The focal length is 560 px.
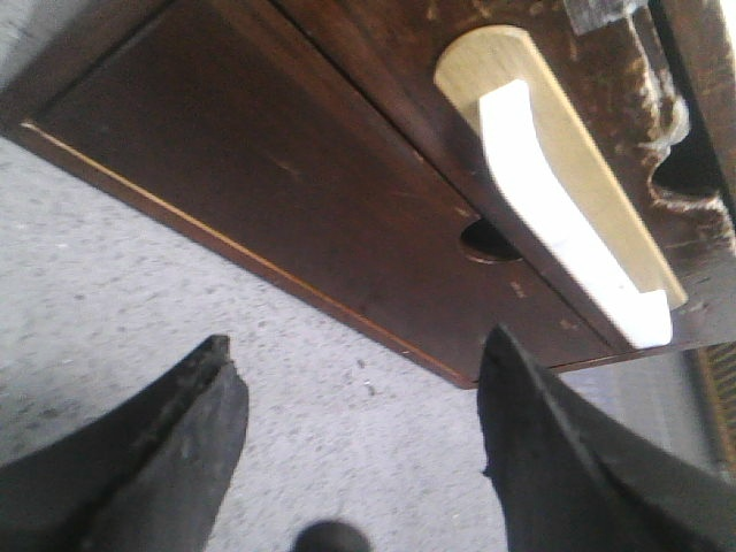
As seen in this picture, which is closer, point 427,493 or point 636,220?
point 636,220

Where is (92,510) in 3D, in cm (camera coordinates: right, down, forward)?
(-3.1, 2.9, 6.3)

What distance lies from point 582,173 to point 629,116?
24 millimetres

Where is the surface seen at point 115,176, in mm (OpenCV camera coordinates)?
(-96, -28, 216)

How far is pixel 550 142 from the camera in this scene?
0.599ft

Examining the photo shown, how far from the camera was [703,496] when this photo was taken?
66mm

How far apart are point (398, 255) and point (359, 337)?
9.2cm

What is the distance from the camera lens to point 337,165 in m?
0.205

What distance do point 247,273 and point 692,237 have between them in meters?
0.198

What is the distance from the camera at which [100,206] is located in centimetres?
22.1

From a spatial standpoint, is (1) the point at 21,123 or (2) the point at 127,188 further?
(2) the point at 127,188

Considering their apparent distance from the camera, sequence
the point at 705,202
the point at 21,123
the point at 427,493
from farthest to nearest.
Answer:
the point at 427,493, the point at 705,202, the point at 21,123

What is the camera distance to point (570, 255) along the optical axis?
0.627 ft

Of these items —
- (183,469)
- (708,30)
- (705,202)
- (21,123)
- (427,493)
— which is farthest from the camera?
(427,493)

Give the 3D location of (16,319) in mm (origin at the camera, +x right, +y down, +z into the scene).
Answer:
(-115, 22, 186)

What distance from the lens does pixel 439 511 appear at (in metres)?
0.351

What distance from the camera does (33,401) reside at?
0.601ft

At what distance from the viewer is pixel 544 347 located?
1.101 ft

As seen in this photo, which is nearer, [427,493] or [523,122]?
[523,122]

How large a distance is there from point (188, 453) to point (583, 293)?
0.768ft

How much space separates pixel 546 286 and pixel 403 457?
0.138 metres

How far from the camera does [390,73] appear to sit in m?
0.170

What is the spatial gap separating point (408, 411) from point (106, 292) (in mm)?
205
